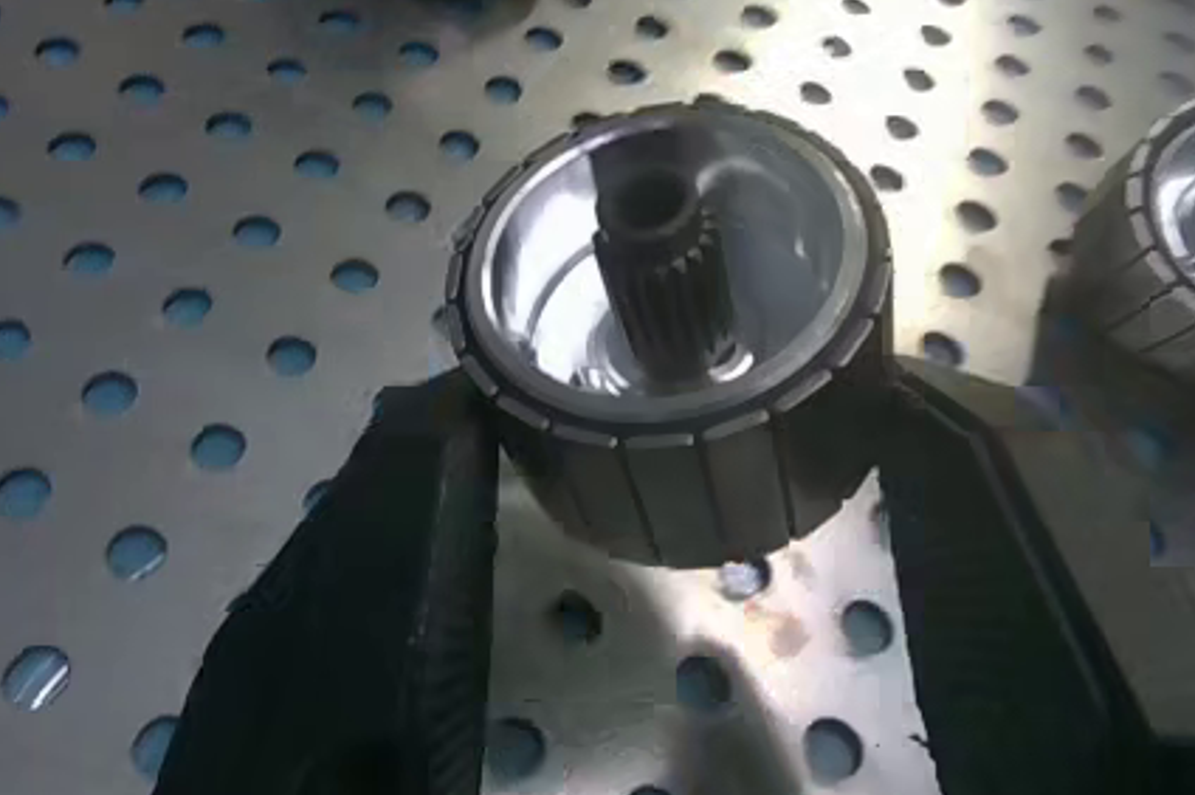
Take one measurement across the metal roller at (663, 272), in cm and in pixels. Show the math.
Actual size ≈ 4.5 cm
Endpoints: (592, 129), (796, 537)
Size in the image = sqrt((796 - 592)^2 + (537 - 129)^2) = 456 px
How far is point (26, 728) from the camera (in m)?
0.107
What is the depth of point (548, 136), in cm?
17.1
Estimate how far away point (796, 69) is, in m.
0.191
